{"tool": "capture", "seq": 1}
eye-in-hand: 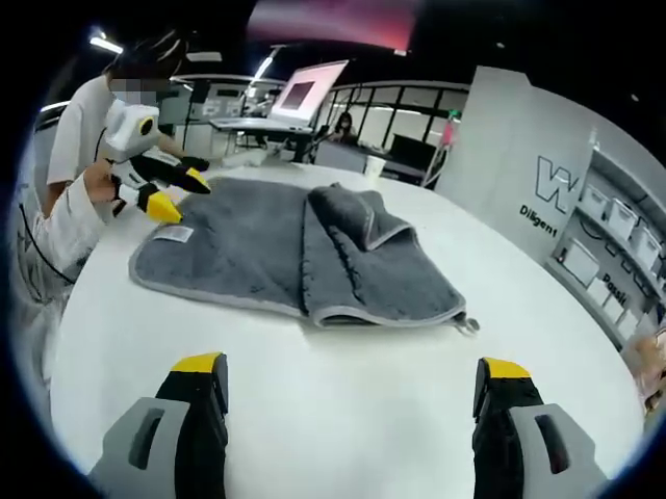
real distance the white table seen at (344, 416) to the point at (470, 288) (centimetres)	27
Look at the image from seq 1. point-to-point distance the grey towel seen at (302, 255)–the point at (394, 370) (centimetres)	15
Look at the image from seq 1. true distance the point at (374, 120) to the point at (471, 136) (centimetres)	286
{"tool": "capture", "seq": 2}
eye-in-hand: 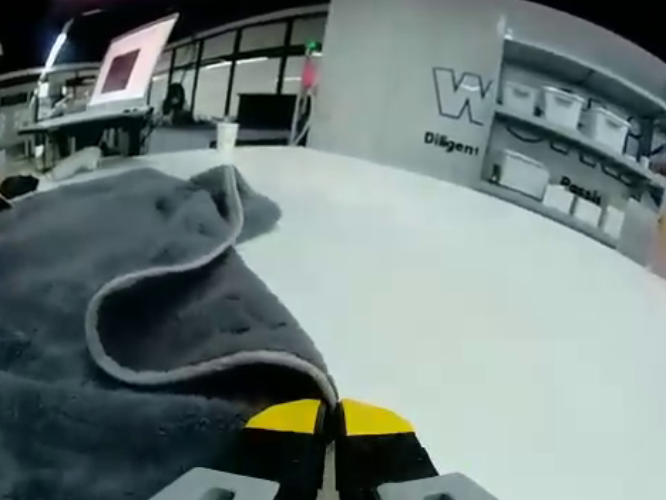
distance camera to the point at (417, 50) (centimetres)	229
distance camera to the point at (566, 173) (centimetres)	195
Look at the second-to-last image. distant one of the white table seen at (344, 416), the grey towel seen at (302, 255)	grey towel
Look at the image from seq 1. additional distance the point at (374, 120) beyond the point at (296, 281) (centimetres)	409
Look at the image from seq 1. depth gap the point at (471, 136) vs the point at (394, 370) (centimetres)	196
